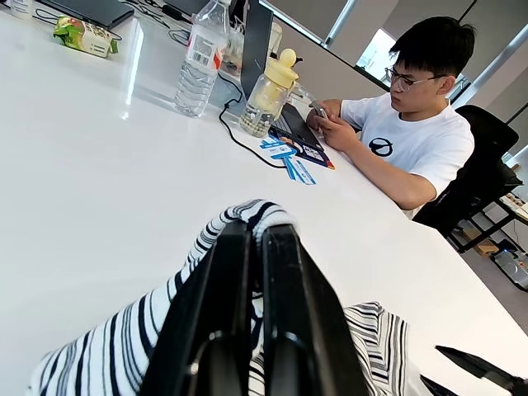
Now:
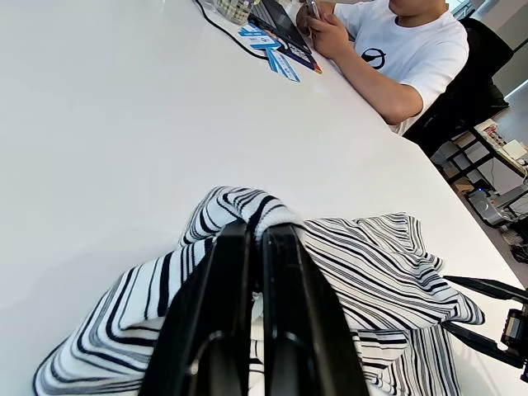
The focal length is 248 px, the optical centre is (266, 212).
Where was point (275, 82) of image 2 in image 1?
[293, 191]
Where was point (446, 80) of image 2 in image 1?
[455, 168]
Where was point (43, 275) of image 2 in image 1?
out of view
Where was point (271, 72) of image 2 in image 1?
[288, 179]
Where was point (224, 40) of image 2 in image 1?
[246, 155]
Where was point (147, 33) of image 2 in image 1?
[183, 168]
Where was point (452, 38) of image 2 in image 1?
[456, 131]
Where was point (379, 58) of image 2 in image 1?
[387, 147]
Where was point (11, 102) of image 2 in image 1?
[62, 273]
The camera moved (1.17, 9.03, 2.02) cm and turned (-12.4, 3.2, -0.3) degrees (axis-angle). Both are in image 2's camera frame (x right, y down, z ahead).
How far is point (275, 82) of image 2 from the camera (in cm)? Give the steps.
Same point in image 1: (293, 191)
Lens distortion: small
Corrected for the turn = (293, 191) rotated by (12.4, -3.2, 0.3) degrees = (280, 135)
Disparity in y = 135 − 82 = 53 px
Pixels from centre = 135 − 212 = -77 px
Depth = (focal length × move down − pixels from centre × move ahead) ÷ disparity = (248 × 9.03 − (-77) × 2.02) ÷ 53 = (2239.44 − (-155.54)) ÷ 53 = 2394.98 ÷ 53 = 45.2 cm
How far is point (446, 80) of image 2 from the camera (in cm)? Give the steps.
Same point in image 1: (455, 168)
Lens distortion: small
Corrected for the turn = (455, 168) rotated by (12.4, -3.2, 0.3) degrees = (445, 114)
Disparity in y = 114 − 80 = 34 px
Pixels from centre = 114 − 212 = -98 px
Depth = (focal length × move down − pixels from centre × move ahead) ÷ disparity = (248 × 9.03 − (-98) × 2.02) ÷ 34 = (2239.44 − (-197.96)) ÷ 34 = 2437.4 ÷ 34 = 71.7 cm
